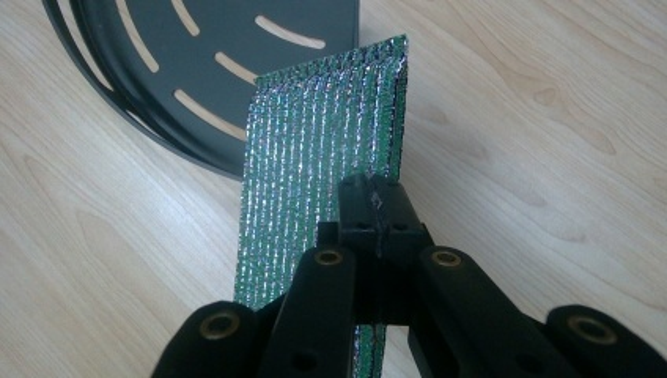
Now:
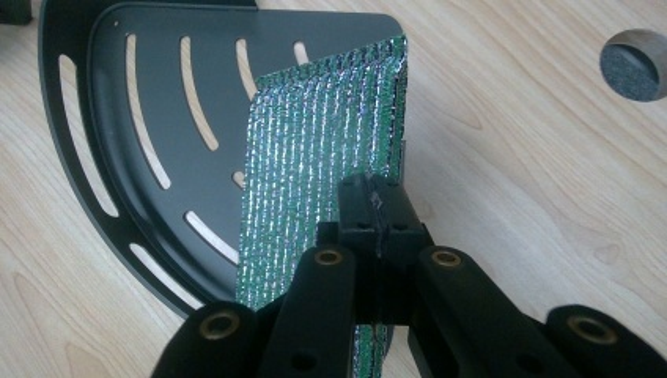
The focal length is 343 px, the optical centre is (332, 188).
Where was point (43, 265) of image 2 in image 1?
[50, 147]
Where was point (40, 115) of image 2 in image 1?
[32, 17]
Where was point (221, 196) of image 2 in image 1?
[205, 74]
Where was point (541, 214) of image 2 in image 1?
[488, 68]
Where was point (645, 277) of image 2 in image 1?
[577, 114]
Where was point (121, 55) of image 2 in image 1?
out of view
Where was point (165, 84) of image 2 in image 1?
out of view
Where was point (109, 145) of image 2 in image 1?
[100, 39]
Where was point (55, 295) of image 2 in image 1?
[63, 172]
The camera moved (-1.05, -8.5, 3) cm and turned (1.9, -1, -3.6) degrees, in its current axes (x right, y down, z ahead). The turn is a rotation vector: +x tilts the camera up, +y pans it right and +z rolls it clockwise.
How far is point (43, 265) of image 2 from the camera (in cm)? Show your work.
In image 1: (50, 147)
Lens distortion: small
Corrected for the turn = (50, 147) rotated by (-1.9, 1, 3.6) degrees = (64, 142)
Parallax in y = 142 - 265 = -123 px
Pixels from centre = 142 - 188 = -46 px
Depth = (focal length * move down - pixels from centre * move ahead) / parallax = (343 * (-8.5) - (-46) * 3) / (-123) = (-2915.5 - (-138)) / (-123) = -2777.5 / (-123) = 22.6 cm
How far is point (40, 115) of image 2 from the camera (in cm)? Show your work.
In image 1: (32, 17)
Lens distortion: small
Corrected for the turn = (32, 17) rotated by (-1.9, 1, 3.6) degrees = (58, 16)
Parallax in y = 16 - 115 = -99 px
Pixels from centre = 16 - 188 = -172 px
Depth = (focal length * move down - pixels from centre * move ahead) / parallax = (343 * (-8.5) - (-172) * 3) / (-99) = (-2915.5 - (-516)) / (-99) = -2399.5 / (-99) = 24.2 cm
